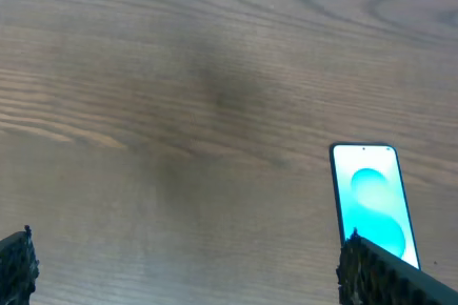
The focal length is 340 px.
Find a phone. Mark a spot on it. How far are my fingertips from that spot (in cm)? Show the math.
Where the fingertips would meet: pixel (188, 255), depth ≈ 9.5 cm
Phone: pixel (371, 199), depth ≈ 36.5 cm
Ahead = object depth − fingertip depth = 36.5 − 9.5 = 27.0 cm
Right of the fingertips ≈ 19.3 cm
Down from the fingertips ≈ 3.5 cm
Distance = √(ahead² + right² + down²) = √(27.0² + 19.3² + 3.5²) = 33.4 cm
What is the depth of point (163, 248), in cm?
34.4
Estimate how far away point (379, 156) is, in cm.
38.3
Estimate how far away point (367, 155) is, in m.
0.383
